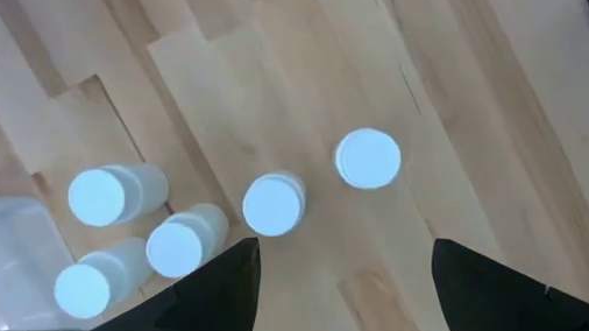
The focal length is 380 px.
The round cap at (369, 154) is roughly 1.5in across.
